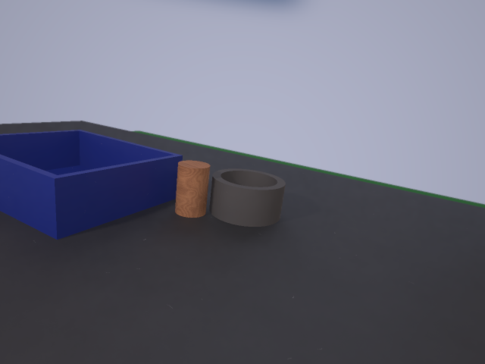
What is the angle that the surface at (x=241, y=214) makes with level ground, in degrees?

about 90°

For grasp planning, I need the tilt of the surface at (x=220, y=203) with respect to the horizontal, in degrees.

about 90°

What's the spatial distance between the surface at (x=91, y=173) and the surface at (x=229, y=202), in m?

about 0.157 m

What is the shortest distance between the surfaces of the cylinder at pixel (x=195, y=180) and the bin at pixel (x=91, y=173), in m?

about 0.025 m

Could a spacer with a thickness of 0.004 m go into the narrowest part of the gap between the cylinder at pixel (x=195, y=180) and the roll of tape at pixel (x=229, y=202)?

yes

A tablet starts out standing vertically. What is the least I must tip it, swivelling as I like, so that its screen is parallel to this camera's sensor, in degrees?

about 16°

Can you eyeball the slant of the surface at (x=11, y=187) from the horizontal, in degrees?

about 90°

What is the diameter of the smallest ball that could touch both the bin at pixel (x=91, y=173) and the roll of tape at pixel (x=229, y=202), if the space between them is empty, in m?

about 0.050 m

